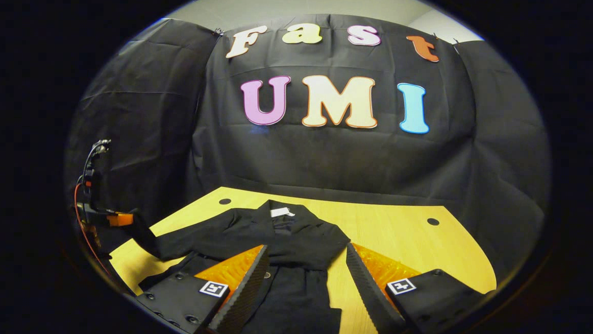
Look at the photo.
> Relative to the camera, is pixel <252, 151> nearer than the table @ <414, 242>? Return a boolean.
False
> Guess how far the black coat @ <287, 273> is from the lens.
0.269m.
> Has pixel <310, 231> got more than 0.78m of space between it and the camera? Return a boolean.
False
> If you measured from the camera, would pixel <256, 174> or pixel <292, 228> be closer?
Pixel <292, 228>.
